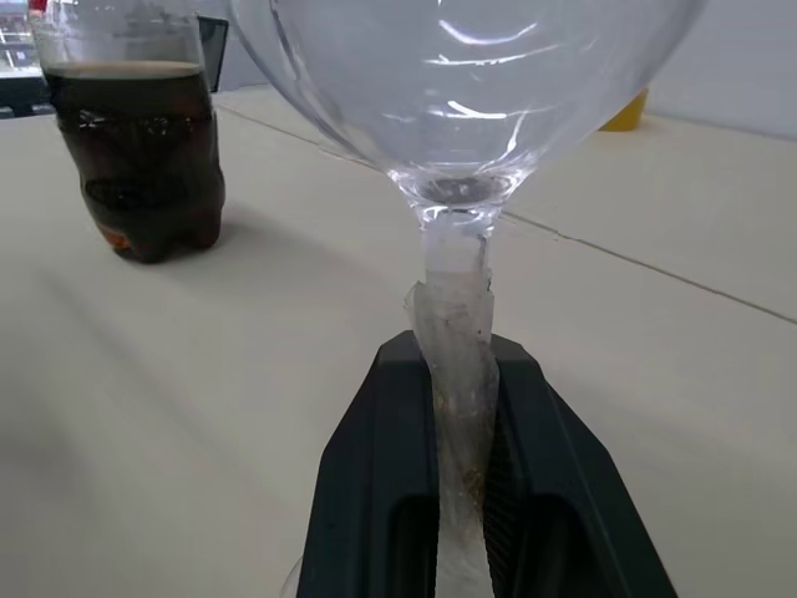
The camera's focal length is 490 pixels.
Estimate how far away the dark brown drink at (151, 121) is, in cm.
20.9
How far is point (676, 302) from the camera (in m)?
0.22
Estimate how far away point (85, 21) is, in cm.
19.9
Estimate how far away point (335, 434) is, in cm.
6.7
